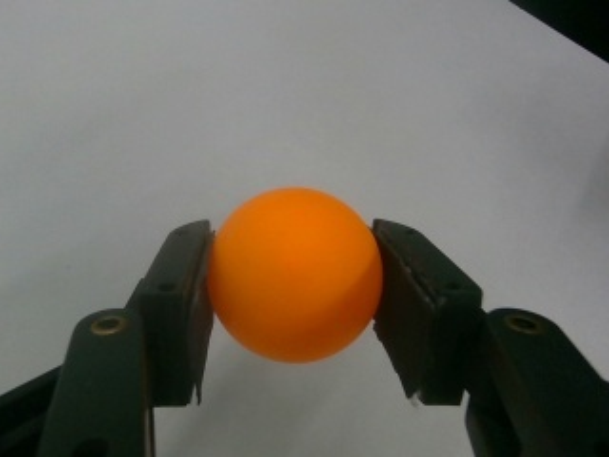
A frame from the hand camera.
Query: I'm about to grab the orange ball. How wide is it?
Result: Something like 1.4 inches.
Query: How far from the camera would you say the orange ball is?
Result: I'd estimate 2.7 inches.
